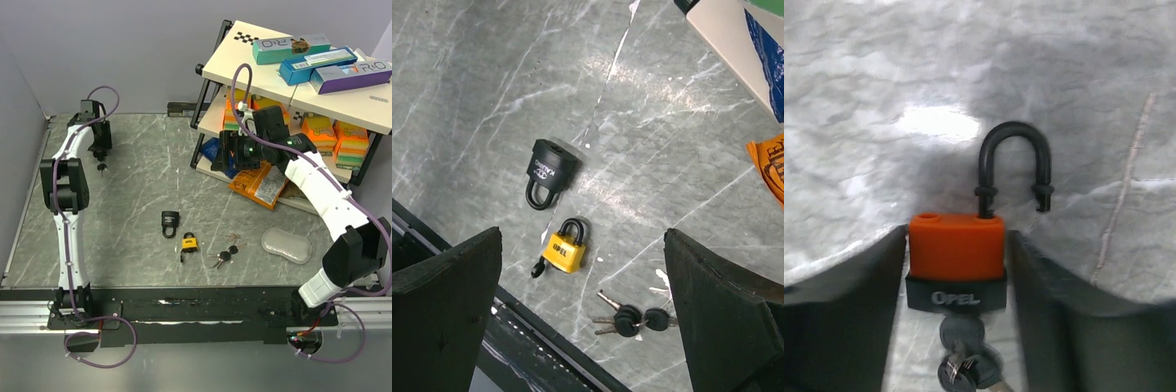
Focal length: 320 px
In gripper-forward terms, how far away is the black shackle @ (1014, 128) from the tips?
3.0 centimeters
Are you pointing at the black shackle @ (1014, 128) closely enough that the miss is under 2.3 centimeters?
No
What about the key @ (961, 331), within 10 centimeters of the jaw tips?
Yes
